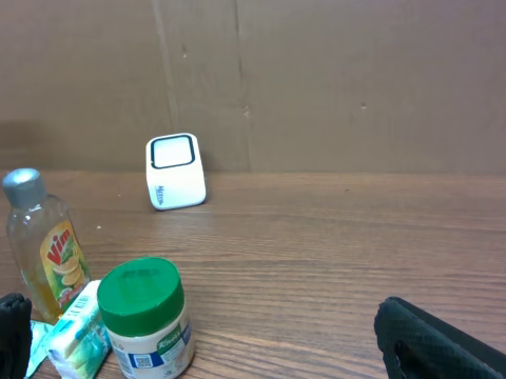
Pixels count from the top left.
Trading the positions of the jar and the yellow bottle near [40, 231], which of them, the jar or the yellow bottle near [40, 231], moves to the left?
The jar.

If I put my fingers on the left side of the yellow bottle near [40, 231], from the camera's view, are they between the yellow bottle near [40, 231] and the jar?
No.

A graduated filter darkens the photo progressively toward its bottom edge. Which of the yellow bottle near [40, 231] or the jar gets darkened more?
The jar.

